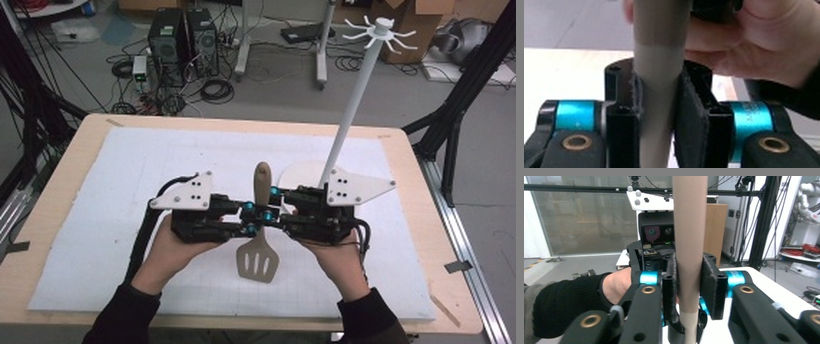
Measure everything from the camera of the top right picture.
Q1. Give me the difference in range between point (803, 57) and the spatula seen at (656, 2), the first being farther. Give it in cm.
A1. 13.9cm

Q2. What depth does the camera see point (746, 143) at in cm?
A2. 7.7cm

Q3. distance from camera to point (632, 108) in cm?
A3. 7.9cm

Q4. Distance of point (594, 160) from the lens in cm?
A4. 6.5cm

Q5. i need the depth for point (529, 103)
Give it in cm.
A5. 42.5cm

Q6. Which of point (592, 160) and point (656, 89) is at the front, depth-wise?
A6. point (592, 160)

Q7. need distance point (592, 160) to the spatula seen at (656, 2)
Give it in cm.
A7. 4.6cm

